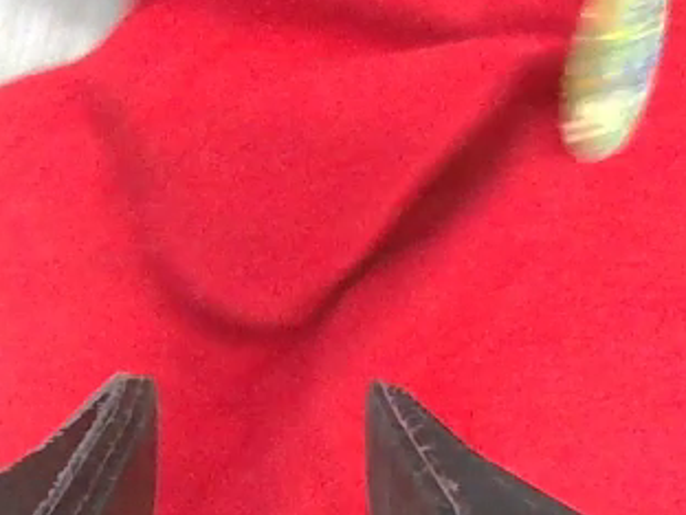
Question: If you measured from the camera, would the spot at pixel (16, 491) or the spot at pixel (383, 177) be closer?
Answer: the spot at pixel (16, 491)

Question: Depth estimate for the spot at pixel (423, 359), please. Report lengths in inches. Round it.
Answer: 10 inches

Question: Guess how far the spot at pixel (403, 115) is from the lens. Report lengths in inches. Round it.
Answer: 10 inches

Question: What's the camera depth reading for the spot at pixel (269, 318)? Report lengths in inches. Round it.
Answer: 10 inches

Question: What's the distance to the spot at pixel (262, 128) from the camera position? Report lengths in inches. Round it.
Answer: 10 inches

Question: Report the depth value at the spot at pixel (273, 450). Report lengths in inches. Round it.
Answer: 10 inches

